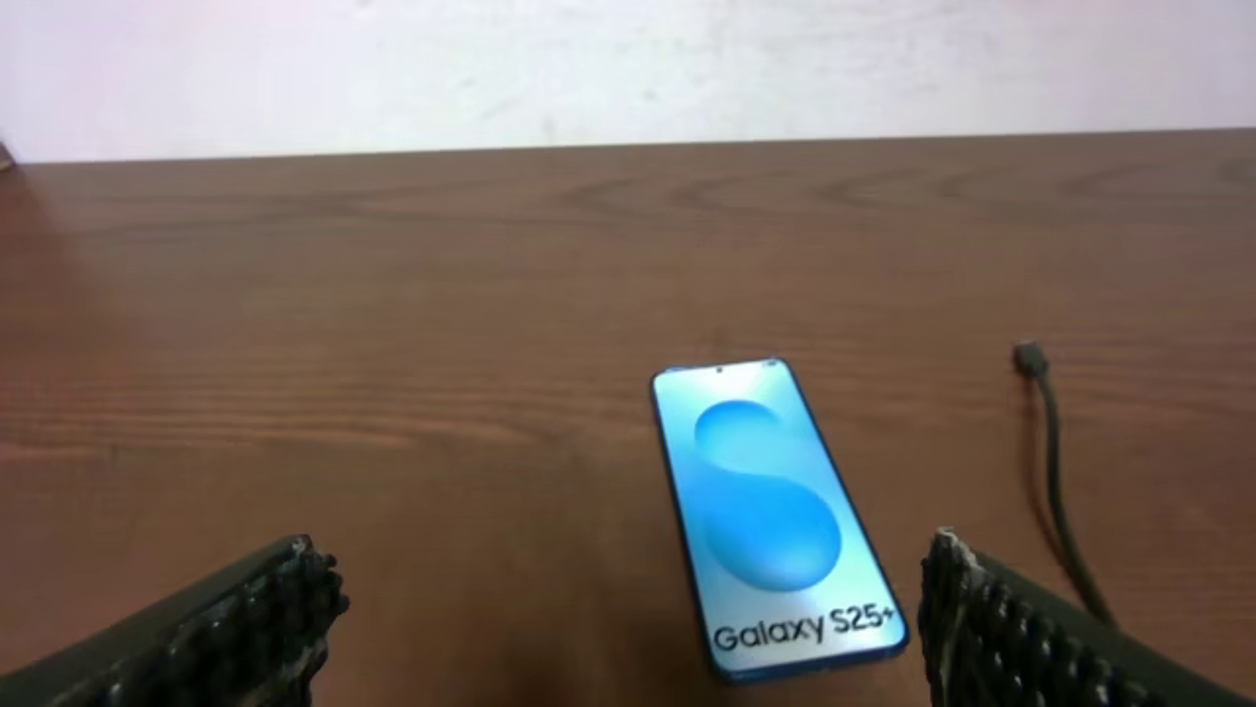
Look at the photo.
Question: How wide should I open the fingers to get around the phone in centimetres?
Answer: Approx. 7.2 centimeters.

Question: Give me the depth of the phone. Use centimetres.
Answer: Approx. 23.4 centimeters.

